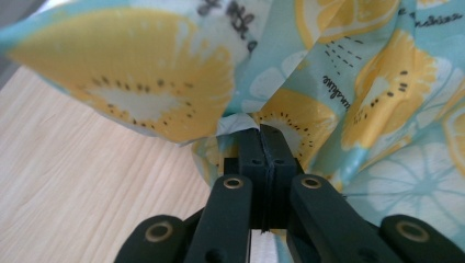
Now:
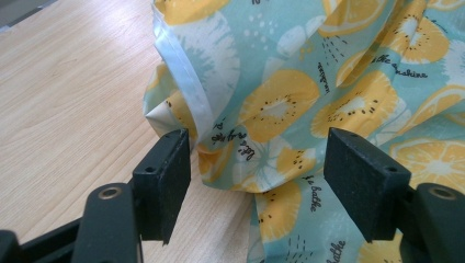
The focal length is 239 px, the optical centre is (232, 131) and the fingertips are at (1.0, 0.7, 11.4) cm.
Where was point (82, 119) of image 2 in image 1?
[73, 180]
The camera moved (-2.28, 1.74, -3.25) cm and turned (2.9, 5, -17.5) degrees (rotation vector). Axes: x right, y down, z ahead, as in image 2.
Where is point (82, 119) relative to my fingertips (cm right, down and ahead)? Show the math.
Match in image 1: (73, 180)
Lens distortion: small
Corrected for the turn = (73, 180) rotated by (-2.9, -5, 17.5) degrees = (30, 139)
Parallax in x = 30 - 82 = -52 px
Pixels from centre = 30 - 232 = -202 px
Depth = (focal length * move right - pixels from centre * move ahead) / parallax = (239 * (-2.28) - (-202) * (-3.25)) / (-52) = (-544.92 - 656.5) / (-52) = -1201.42 / (-52) = 23.1 cm
Right of the camera = (x - centre x) * depth / focal length = (82 - 232) * 23.1 / 239 = -14.5 cm
Down from the camera = (y - centre y) * depth / focal length = (119 - 131) * 23.1 / 239 = -1.2 cm
Offset = (right, down, depth) - fingertips = (-14.5, -1.2, 23.1) - (1.0, 0.7, 11.4) = (-15.5, -1.9, 11.7) cm
Between the fingers? no
